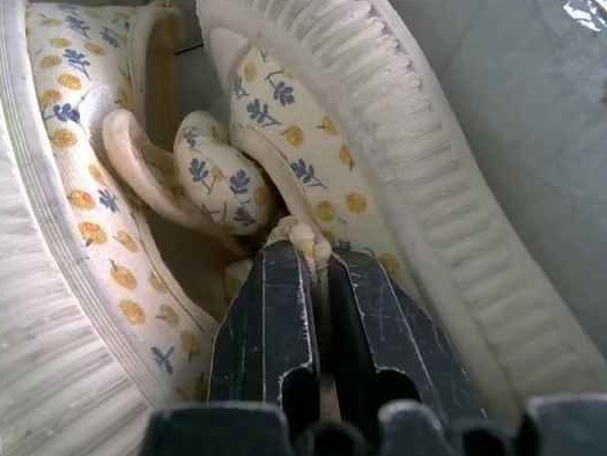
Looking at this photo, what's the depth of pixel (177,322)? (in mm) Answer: 91 mm
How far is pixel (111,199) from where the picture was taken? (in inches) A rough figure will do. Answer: 4 in
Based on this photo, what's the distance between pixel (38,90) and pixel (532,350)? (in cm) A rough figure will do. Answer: 12 cm
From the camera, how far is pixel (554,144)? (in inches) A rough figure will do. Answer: 3 in
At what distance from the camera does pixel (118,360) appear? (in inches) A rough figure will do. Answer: 3 in
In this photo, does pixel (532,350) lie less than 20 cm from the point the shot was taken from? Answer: Yes
